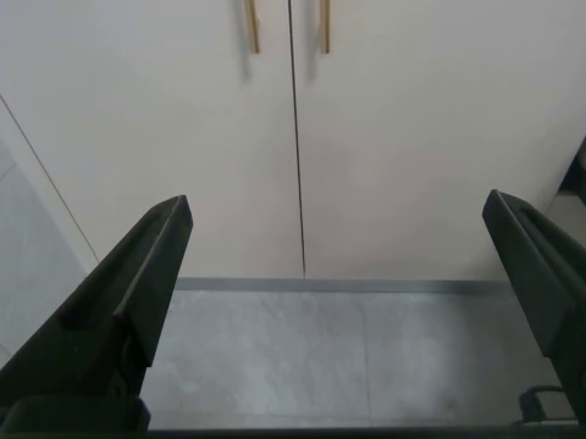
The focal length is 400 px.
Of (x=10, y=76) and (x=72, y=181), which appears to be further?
(x=72, y=181)

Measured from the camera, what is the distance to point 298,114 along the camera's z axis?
20.68 inches

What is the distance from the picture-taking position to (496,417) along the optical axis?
65.5 cm

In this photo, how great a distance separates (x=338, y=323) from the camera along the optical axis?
2.612ft

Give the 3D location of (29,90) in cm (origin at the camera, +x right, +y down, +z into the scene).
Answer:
(-34.4, -16.9, 52.7)

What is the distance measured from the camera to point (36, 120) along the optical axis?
55.5 cm

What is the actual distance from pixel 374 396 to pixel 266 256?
31.9 cm

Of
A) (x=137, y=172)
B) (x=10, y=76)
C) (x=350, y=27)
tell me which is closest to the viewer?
(x=350, y=27)

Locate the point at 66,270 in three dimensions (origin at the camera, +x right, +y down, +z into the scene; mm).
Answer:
(-403, 91, 713)

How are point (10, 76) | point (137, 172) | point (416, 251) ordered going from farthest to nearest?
point (416, 251)
point (137, 172)
point (10, 76)

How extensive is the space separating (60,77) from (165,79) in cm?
13.5

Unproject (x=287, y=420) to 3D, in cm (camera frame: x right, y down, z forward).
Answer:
(-0.8, 35.2, 68.0)

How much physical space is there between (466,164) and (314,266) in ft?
1.058

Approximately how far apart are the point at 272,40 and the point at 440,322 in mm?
622

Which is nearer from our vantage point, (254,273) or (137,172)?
(137,172)

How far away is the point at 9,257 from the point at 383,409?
0.653 metres

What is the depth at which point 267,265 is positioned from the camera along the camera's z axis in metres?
0.737

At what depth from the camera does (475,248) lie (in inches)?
26.83

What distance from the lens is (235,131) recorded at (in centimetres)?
55.0

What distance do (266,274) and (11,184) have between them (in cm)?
43.2

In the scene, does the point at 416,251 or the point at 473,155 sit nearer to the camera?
the point at 473,155

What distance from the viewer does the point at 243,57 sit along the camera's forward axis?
47.9cm

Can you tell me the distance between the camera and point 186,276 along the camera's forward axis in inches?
30.26
